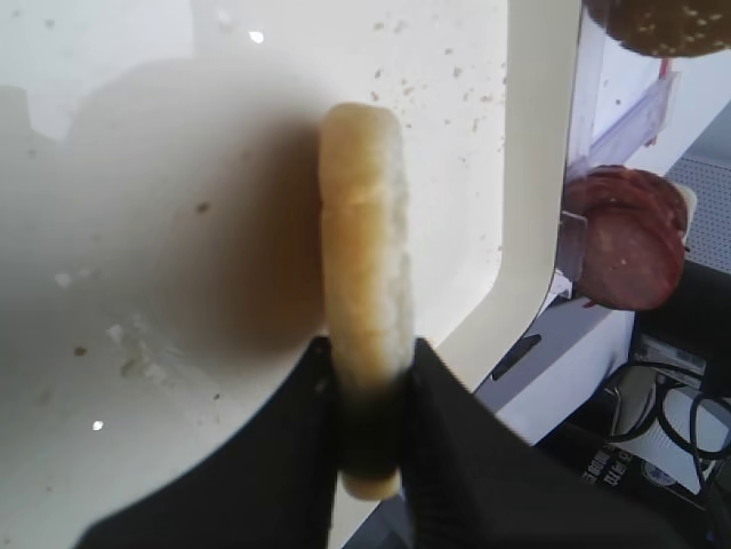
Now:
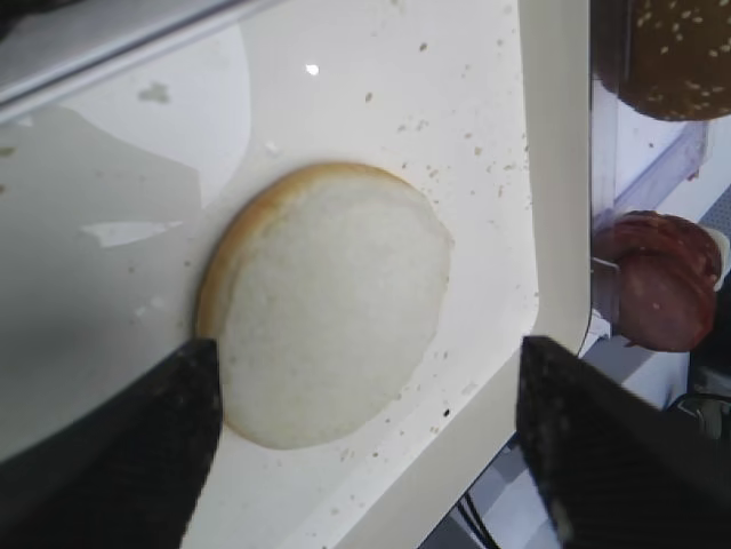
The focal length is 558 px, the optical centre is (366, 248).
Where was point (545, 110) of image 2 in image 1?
[529, 35]
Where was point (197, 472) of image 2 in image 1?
on the gripper
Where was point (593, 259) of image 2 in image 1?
[562, 212]
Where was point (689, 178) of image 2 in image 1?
[646, 145]
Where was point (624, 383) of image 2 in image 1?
[567, 353]
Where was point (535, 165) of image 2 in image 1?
[512, 100]
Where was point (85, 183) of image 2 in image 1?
out of view
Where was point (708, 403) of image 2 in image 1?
[646, 373]
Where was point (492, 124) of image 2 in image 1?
[474, 43]
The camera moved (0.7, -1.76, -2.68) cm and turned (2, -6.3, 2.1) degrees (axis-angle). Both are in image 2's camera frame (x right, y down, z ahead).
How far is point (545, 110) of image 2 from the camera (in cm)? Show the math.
Match in image 1: (529, 35)
Lens distortion: small
Without the rotation = (529, 35) rotated by (-2, 6.3, -2.1) degrees = (588, 42)
Parallax in y = 42 − 110 = -68 px
Pixels from centre = 42 − 248 = -206 px
Depth = (focal length × move down − pixels from centre × move ahead) / parallax = (558 × (-1.76) − (-206) × (-2.68)) / (-68) = (-982.08 − 552.08) / (-68) = -1534.16 / (-68) = 22.6 cm
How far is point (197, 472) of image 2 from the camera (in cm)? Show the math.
Match in image 1: it moves with the camera, so can't triangulate
Depth by eye ≈ 10.7 cm
